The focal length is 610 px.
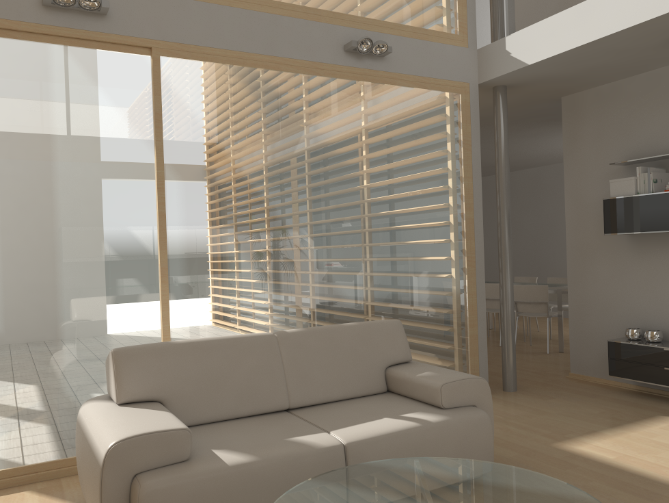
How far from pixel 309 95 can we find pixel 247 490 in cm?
290

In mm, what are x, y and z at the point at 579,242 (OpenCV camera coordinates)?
(2312, -84, 5709)

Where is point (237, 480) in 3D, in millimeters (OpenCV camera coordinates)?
(-403, 948, 2514)

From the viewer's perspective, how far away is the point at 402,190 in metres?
4.86

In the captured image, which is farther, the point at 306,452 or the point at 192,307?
the point at 192,307

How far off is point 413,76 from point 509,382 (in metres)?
2.76

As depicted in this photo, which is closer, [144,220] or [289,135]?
[144,220]

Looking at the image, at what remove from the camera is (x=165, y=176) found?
13.0 ft

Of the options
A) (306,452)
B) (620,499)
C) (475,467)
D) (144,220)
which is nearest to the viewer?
(475,467)

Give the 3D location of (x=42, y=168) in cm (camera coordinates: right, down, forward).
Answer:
(-174, -50, 363)

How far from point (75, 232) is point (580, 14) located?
375 centimetres

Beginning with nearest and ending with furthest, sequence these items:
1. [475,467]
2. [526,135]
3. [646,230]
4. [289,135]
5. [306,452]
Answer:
1. [475,467]
2. [306,452]
3. [289,135]
4. [646,230]
5. [526,135]

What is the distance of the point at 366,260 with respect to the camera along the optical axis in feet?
15.4

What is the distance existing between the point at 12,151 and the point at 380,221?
8.41 ft

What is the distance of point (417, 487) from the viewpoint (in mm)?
2325

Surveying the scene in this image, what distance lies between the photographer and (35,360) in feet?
11.8

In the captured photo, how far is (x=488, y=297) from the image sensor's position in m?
7.94

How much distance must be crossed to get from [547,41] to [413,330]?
8.05 feet

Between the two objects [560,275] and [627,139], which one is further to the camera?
[560,275]

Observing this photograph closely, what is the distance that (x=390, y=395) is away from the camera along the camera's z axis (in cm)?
357

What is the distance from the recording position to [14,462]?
3.53m

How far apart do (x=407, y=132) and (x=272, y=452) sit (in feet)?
9.93

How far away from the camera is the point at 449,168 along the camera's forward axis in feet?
16.7
